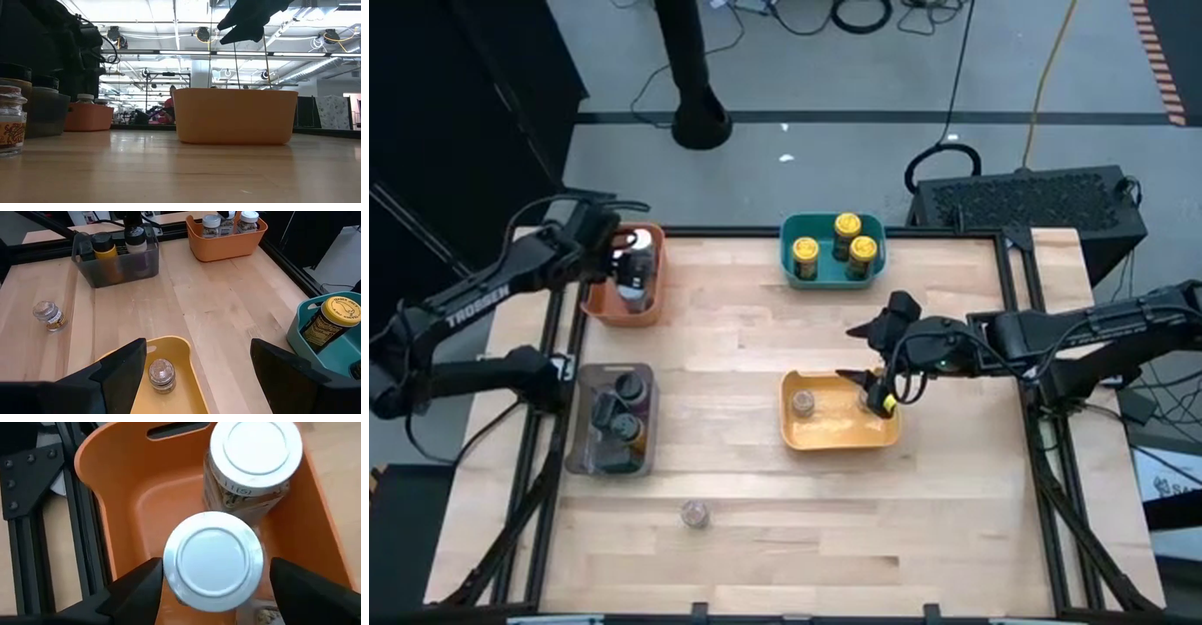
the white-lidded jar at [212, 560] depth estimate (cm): 10.2
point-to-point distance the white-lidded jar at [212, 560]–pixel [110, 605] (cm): 5.0
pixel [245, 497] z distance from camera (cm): 12.0
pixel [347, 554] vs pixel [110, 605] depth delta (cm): 13.4
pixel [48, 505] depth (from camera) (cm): 23.4
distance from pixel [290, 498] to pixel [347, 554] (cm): 8.8
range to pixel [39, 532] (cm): 22.2
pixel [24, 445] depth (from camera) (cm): 25.6
